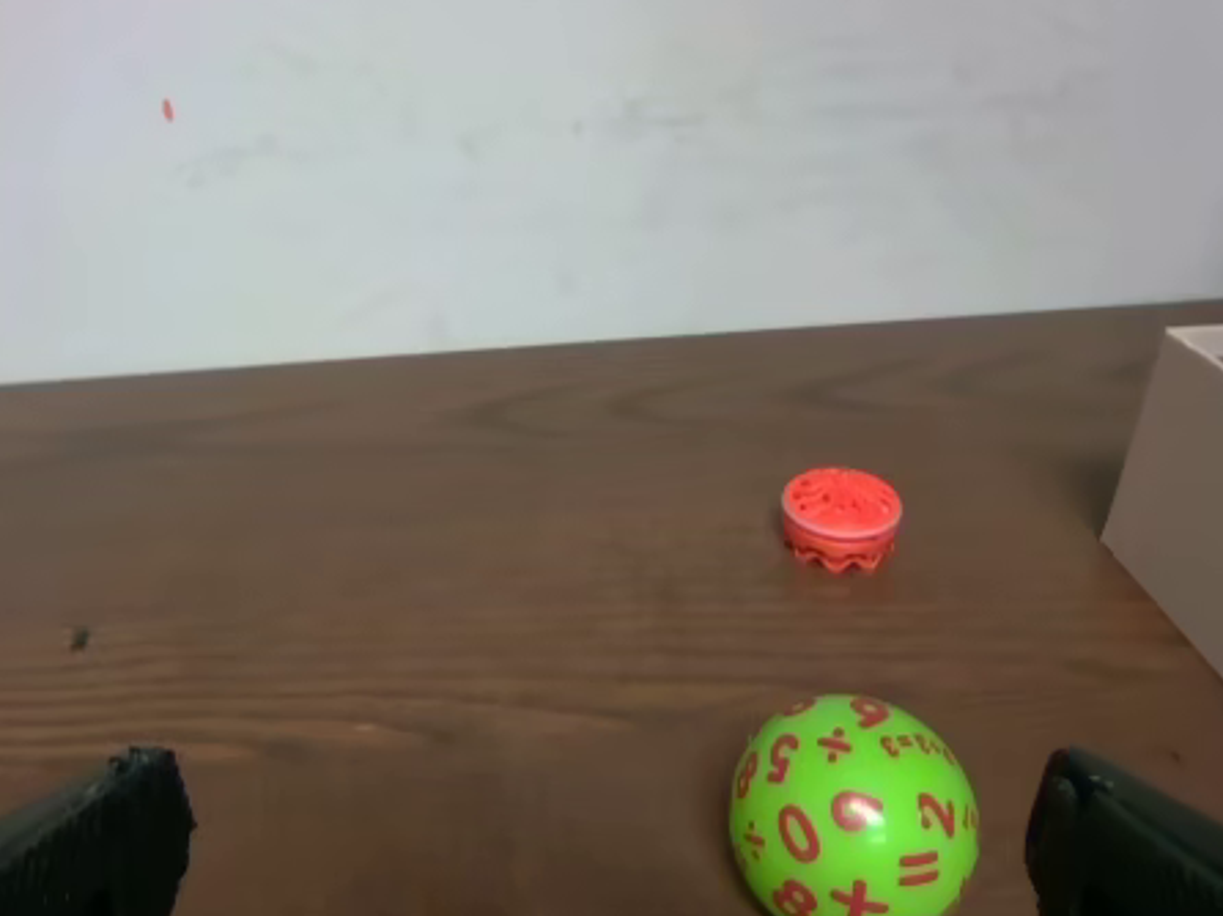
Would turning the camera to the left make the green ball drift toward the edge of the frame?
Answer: yes
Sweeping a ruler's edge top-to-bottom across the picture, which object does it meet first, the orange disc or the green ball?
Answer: the orange disc
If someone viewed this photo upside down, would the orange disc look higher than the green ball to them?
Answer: no
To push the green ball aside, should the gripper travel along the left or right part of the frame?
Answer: right
